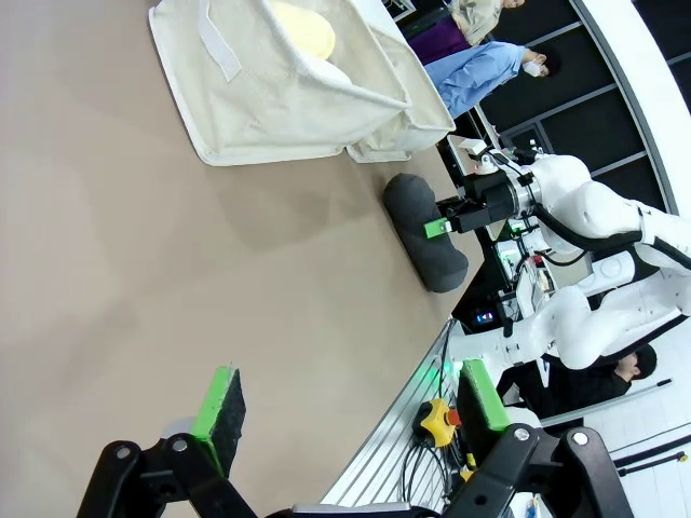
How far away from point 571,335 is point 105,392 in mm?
889

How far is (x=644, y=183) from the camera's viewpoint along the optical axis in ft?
11.073

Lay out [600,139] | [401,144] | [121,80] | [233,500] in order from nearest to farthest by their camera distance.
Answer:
[233,500], [121,80], [401,144], [600,139]

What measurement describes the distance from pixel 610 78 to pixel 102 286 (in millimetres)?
4786

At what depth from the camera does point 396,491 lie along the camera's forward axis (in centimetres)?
63.0

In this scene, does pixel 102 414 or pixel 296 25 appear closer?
pixel 102 414

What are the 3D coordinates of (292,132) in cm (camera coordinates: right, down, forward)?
(-5.3, -13.3, 37.4)

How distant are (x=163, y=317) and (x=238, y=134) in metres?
0.176

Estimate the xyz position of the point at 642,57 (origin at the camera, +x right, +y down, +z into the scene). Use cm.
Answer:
(315.0, -219.7, 282.6)

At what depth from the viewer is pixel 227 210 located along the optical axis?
35.3 centimetres

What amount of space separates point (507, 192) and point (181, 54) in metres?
0.517

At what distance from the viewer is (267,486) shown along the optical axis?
0.276 m

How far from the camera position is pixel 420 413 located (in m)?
0.780

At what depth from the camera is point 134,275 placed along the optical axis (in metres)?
0.254

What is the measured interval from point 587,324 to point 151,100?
908mm

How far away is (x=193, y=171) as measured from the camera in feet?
1.095

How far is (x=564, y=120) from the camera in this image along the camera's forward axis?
12.160ft

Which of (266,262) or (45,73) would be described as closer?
(45,73)

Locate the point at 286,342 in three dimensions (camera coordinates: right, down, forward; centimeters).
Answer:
(-5.4, 7.2, 35.8)

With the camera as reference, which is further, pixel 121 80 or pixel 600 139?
pixel 600 139

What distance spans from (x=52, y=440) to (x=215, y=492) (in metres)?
0.171

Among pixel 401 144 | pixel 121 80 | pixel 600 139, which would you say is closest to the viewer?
pixel 121 80

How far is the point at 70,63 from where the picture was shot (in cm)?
24.5
